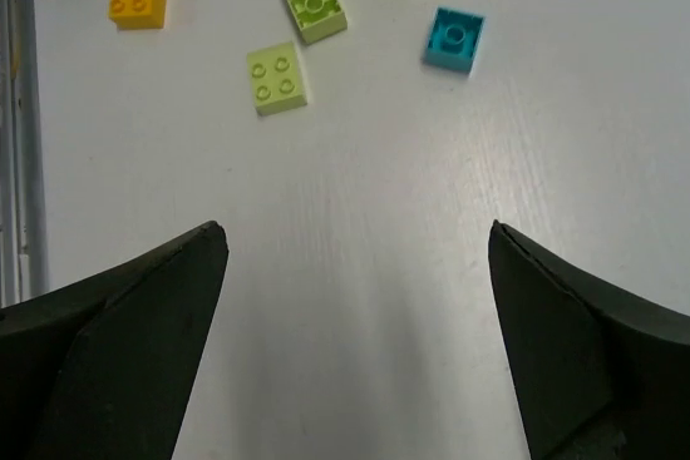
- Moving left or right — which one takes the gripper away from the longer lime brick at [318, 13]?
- right
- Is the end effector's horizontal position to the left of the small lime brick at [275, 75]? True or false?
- false
